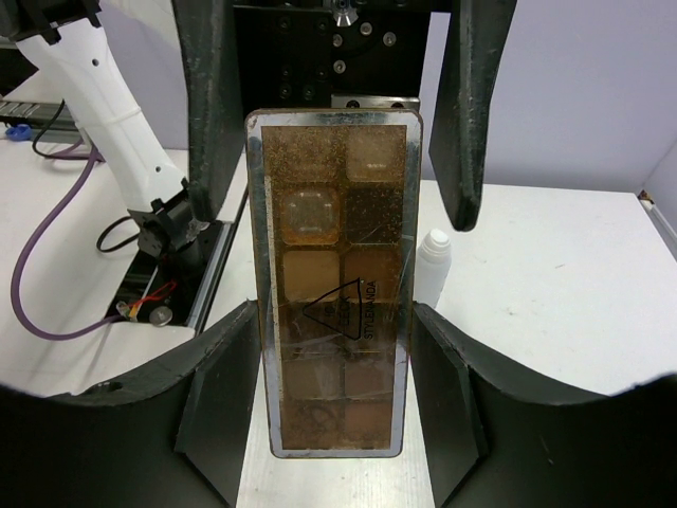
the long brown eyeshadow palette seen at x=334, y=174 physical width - 2 in
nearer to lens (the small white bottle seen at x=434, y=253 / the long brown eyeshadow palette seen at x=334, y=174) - the long brown eyeshadow palette
